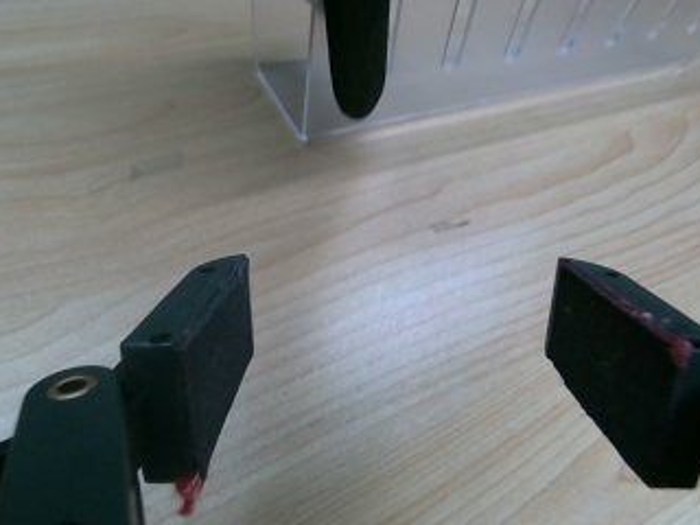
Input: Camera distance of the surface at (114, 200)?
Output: Around 185 mm
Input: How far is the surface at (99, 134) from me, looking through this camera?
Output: Around 205 mm
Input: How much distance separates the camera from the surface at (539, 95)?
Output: Around 277 mm
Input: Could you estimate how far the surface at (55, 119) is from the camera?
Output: Around 206 mm
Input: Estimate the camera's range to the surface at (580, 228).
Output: Around 216 mm
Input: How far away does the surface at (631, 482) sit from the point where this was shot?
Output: Around 150 mm
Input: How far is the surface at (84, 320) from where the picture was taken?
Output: Around 155 mm
